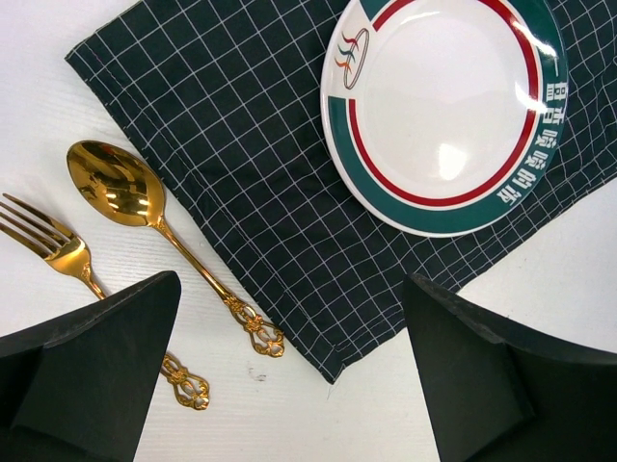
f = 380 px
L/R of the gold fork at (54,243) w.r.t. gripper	left
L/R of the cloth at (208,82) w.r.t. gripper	left
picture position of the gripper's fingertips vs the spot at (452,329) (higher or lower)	higher
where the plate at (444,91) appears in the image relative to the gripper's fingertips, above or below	above
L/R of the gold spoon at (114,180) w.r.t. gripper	left
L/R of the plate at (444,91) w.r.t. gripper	right
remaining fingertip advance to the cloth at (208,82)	6.0 in
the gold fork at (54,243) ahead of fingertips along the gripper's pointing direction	2.7 in
